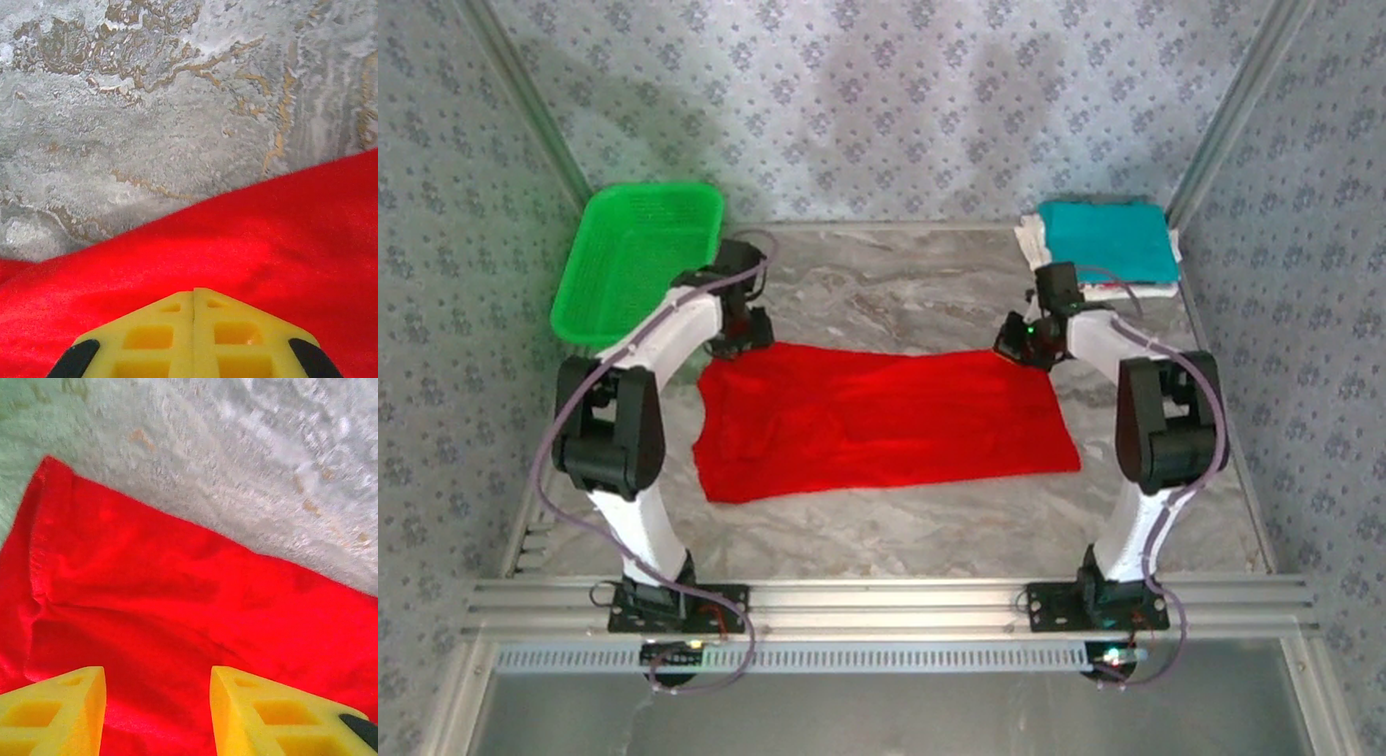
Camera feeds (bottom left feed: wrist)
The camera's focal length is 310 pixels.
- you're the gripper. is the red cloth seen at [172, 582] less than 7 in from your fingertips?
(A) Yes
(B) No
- A
